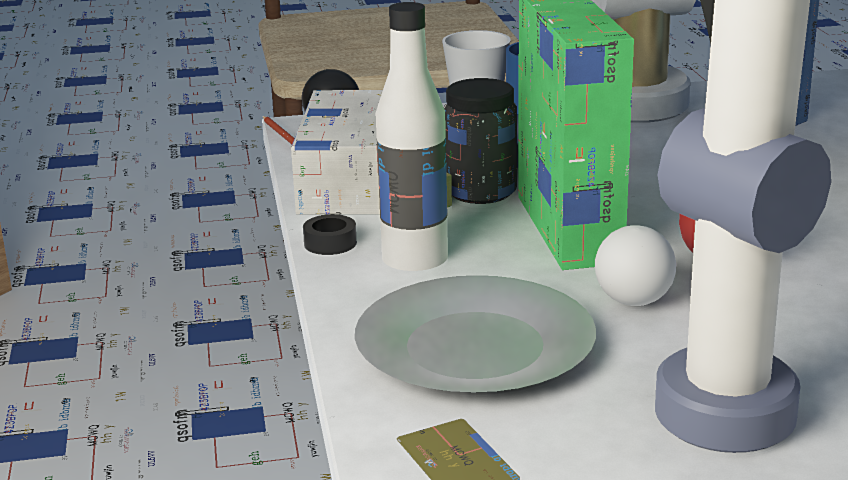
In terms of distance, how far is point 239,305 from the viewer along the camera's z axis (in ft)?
8.15

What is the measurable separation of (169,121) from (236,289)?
3.205 ft

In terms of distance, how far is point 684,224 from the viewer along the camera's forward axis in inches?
46.59

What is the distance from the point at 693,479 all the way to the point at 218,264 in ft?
6.00

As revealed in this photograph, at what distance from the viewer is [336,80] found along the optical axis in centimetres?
150.6

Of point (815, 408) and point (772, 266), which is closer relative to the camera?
point (772, 266)

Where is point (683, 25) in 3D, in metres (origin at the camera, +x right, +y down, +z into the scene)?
(0.769, -0.636, 4.034)

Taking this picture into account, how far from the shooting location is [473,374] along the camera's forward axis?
1033mm

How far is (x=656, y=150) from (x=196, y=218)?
1569mm

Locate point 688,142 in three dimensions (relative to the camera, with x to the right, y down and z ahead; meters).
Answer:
(0.173, -0.064, 0.893)

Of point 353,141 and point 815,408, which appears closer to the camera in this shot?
point 815,408

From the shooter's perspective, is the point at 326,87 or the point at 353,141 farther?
the point at 326,87

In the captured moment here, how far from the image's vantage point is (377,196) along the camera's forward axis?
1.31 m

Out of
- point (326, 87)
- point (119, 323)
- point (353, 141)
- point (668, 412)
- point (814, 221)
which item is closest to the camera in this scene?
point (814, 221)

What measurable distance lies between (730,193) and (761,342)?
0.401ft

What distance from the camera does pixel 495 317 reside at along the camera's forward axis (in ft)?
3.66

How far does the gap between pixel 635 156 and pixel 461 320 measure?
1.347ft

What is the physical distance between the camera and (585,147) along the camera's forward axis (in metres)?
1.15

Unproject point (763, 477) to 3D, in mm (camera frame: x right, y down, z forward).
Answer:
(227, 159, 909)

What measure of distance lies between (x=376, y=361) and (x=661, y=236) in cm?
26.4

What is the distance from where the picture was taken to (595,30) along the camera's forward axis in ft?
3.75

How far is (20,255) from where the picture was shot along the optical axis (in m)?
2.70

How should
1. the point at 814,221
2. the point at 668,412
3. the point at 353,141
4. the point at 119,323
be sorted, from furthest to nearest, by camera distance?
the point at 119,323 > the point at 353,141 > the point at 668,412 > the point at 814,221
